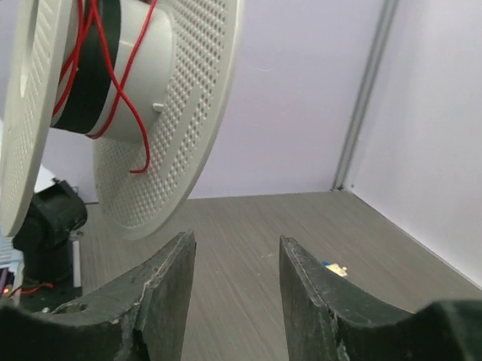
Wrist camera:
Right now, the white perforated spool seen at x=142, y=198 is 70 millimetres from the gripper tips.
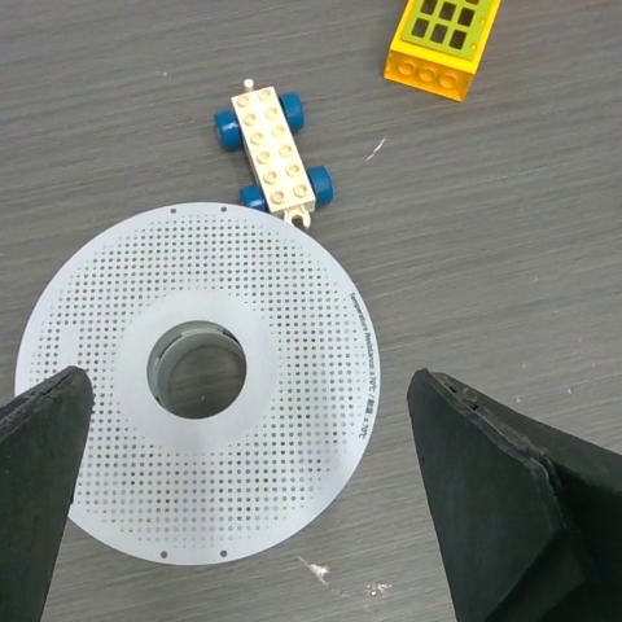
Right now, the white spool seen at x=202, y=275 is 178 millimetres from the gripper tips.
